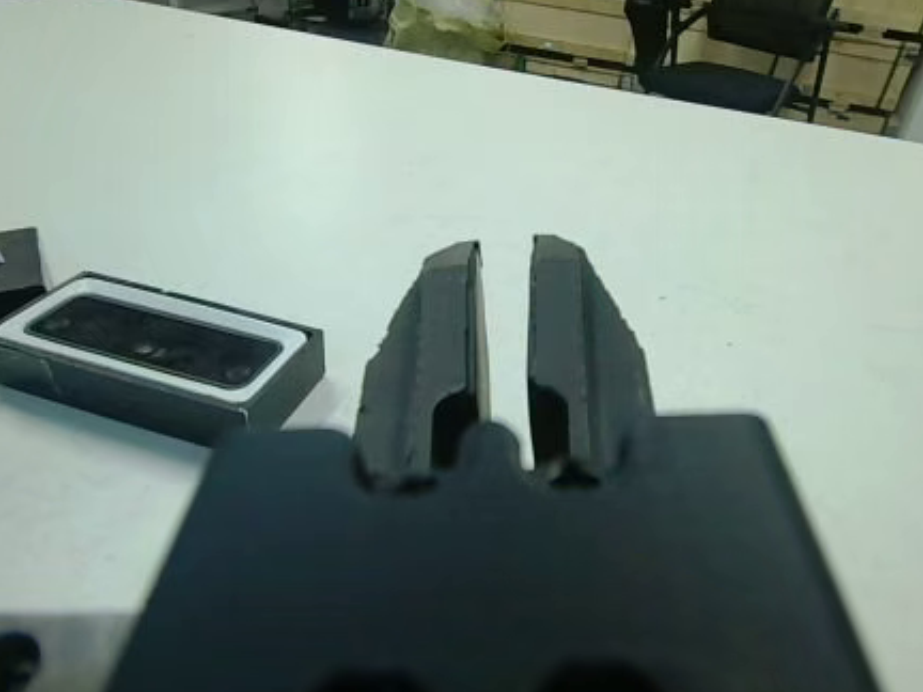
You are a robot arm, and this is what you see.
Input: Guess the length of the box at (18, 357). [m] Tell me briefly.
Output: The object referred to as the box at (18, 357) is roughly 0.108 m long.
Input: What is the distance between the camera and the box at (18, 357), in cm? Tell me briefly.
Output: The box at (18, 357) sits 21.1 cm from the camera.
